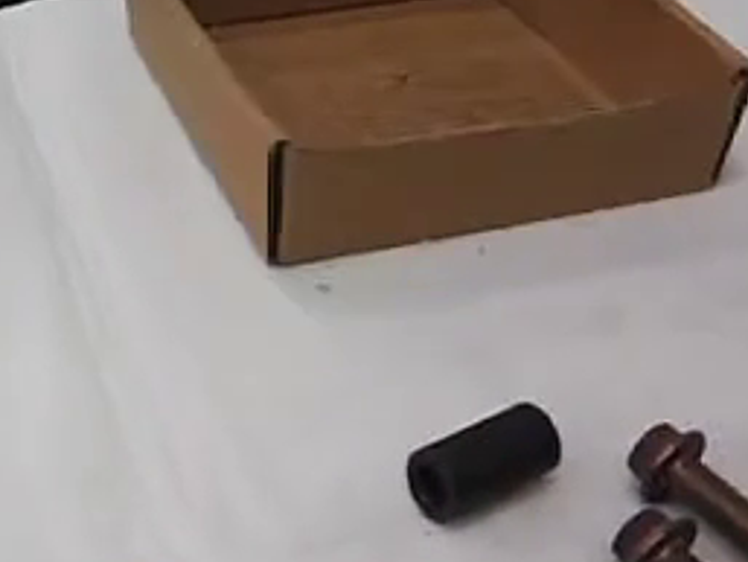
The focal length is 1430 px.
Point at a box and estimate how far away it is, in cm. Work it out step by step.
Pixel: (513, 164)
Endpoints: (166, 101), (718, 34)
Size in the image = √((718 − 166)² + (101 − 34)²) = 556 px
Real size ≈ 16.8 cm
Depth = focal length × real size ÷ size in the image = 1430 × 16.8 ÷ 556 = 43.2 cm
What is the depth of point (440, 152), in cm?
39.2
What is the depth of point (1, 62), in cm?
49.0
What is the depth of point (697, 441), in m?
0.329
